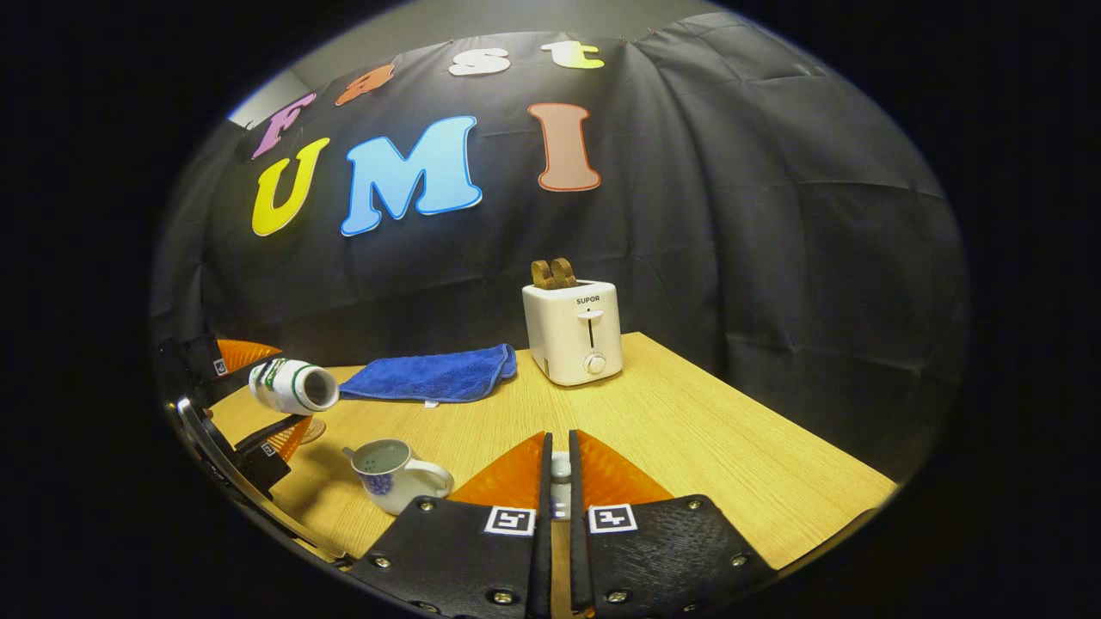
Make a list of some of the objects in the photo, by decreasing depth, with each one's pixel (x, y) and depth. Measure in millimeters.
blue letter M: [439, 156]; 528 mm
blue towel: [469, 376]; 446 mm
white toaster: [574, 333]; 406 mm
white mug: [427, 480]; 174 mm

